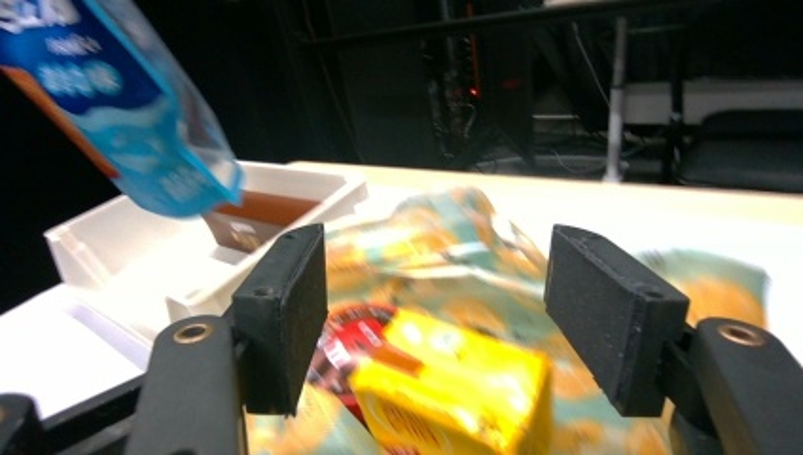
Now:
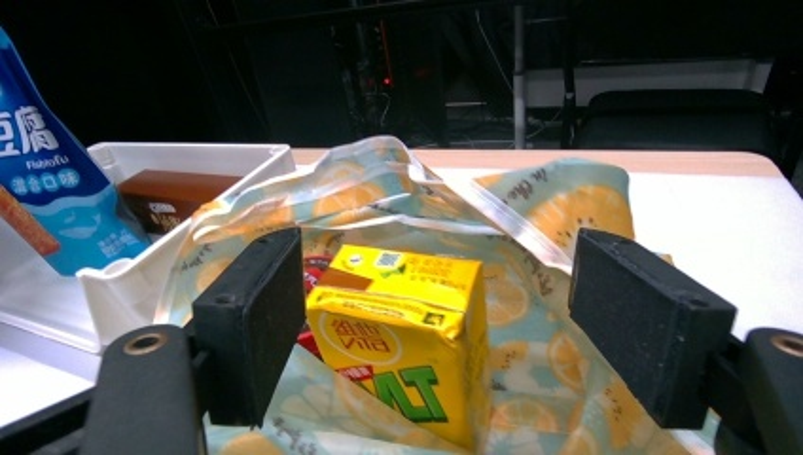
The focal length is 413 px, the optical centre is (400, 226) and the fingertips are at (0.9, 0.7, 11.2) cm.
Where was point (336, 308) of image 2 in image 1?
[387, 395]
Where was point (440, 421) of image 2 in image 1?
out of view
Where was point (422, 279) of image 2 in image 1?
[480, 371]
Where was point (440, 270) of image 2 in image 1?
[501, 362]
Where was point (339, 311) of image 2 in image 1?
[390, 399]
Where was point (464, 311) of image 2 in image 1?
[523, 421]
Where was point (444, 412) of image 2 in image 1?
out of view
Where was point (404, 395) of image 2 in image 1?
out of view
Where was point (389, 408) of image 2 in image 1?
out of view
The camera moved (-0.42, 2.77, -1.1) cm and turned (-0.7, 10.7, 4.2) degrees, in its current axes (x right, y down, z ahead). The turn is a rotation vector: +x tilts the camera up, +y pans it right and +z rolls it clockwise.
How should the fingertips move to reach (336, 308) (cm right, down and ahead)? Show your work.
Same point in image 1: (387, 395)
Lens distortion: small
Without the rotation = (387, 395) rotated by (0.7, -10.7, -4.2) degrees = (321, 396)
Shift in y = 396 - 308 = 88 px
Pixels from centre = 396 - 226 = 170 px
Depth = (focal length * move down - pixels from centre * move ahead) / shift = (413 * 2.77 - 170 * (-1.1)) / 88 = (1144.01 - (-187)) / 88 = 1331.01 / 88 = 15.1 cm
Right of the camera = (x - centre x) * depth / focal length = (336 - 400) * 15.1 / 413 = -2.3 cm
Down from the camera = (y - centre y) * depth / focal length = (308 - 226) * 15.1 / 413 = 3.0 cm
Offset = (right, down, depth) - fingertips = (-2.3, 3.0, 15.1) - (0.9, 0.7, 11.2) = (-3.2, 2.3, 3.9) cm
Between the fingers? no
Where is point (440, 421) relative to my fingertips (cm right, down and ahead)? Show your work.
Same point in image 1: out of view, so can't triangulate
Depth ≈ 17.0 cm
Right of the camera = (x - centre x) * depth / focal length = (440 - 400) * 17.0 / 413 = 1.6 cm
Down from the camera = (y - centre y) * depth / focal length = (421 - 226) * 17.0 / 413 = 8.0 cm
Offset = (right, down, depth) - fingertips = (1.6, 8.0, 17.0) - (0.9, 0.7, 11.2) = (0.7, 7.3, 5.8) cm
Between the fingers? no
